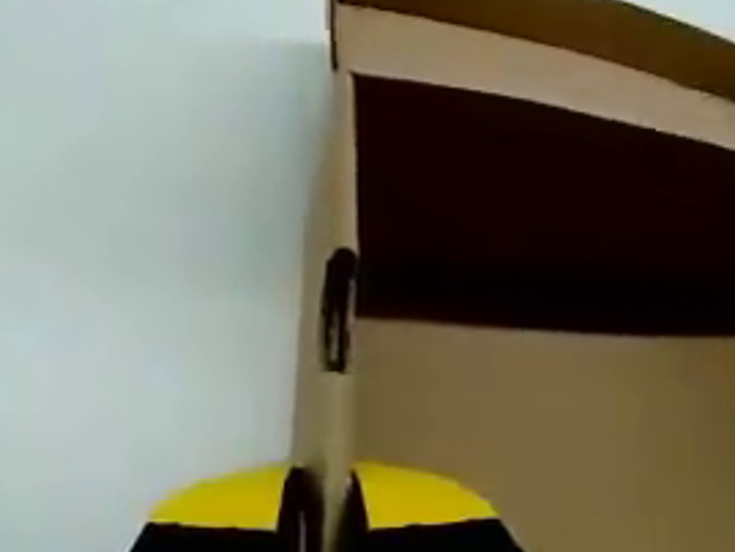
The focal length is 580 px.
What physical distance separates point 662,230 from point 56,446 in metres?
0.23

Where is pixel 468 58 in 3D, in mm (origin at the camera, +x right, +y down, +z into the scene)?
(45, -94, 237)

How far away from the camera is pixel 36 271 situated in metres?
0.20

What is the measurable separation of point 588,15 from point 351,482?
27.3 centimetres

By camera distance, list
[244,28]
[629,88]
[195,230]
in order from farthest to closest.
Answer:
1. [244,28]
2. [629,88]
3. [195,230]

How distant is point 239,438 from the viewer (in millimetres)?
182

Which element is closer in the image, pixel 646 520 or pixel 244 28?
pixel 646 520

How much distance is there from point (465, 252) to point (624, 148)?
0.218 ft

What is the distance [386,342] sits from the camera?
7.74 inches

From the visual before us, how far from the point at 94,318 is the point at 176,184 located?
2.77 inches

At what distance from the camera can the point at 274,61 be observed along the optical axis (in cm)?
29.0

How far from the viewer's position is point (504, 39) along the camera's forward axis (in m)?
0.27

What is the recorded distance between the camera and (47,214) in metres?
0.21

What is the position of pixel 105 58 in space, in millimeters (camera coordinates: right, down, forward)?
(-139, -113, 267)

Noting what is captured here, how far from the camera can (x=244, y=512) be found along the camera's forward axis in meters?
0.09

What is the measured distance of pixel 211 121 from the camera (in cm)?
25.6

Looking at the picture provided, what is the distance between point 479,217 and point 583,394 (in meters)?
0.08

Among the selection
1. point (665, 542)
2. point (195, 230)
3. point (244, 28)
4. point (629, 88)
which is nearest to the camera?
point (665, 542)

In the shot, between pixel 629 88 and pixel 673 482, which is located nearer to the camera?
pixel 673 482

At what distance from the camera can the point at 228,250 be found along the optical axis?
220 millimetres

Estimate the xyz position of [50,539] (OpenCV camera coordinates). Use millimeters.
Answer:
(-97, 87, 148)

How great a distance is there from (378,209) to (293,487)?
0.339 feet

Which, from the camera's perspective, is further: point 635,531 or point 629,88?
point 629,88
